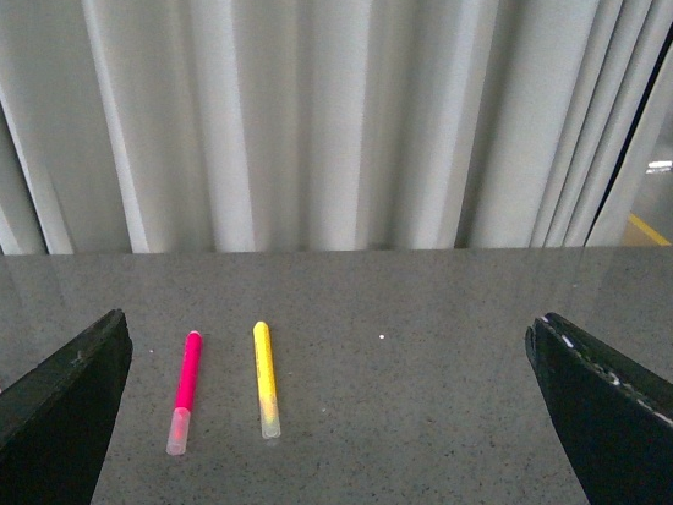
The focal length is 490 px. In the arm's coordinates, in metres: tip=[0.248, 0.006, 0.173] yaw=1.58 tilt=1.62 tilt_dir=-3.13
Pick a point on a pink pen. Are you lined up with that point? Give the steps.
Pink pen: pixel (185, 400)
Spot straight below the gripper: below the image
Offset right in the image: about -0.103 m
Offset up in the image: about 0.233 m
Image right, in the arm's axes = (cos(yaw), sin(yaw)) = (cos(1.58), sin(1.58)) = (-0.009, 1.000)
Image up, in the arm's axes = (-sin(yaw), cos(yaw)) = (-1.000, -0.009)
Move = offset right * image right + offset up * image up = -0.103 * (-0.009, 1.000) + 0.233 * (-1.000, -0.009) = (-0.232, -0.105) m
Target = tip + move = (0.248, 0.006) + (-0.232, -0.105) = (0.016, -0.099) m
Distance to move = sqrt((-0.232)^2 + (-0.105)^2) = 0.255 m
Lined up (within 0.02 m)? 0.255 >= 0.02, so no
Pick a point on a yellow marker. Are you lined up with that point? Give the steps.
Yellow marker: pixel (263, 357)
Spot straight below the gripper: below the image
Offset right in the image: about -0.035 m
Offset up in the image: about 0.285 m
Image right, in the arm's axes = (cos(yaw), sin(yaw)) = (cos(1.58), sin(1.58)) = (-0.009, 1.000)
Image up, in the arm's axes = (-sin(yaw), cos(yaw)) = (-1.000, -0.009)
Move = offset right * image right + offset up * image up = -0.035 * (-0.009, 1.000) + 0.285 * (-1.000, -0.009) = (-0.285, -0.038) m
Target = tip + move = (0.248, 0.006) + (-0.285, -0.038) = (-0.037, -0.032) m
Distance to move = sqrt((-0.285)^2 + (-0.038)^2) = 0.288 m
Lined up (within 0.02 m)? 0.288 >= 0.02, so no
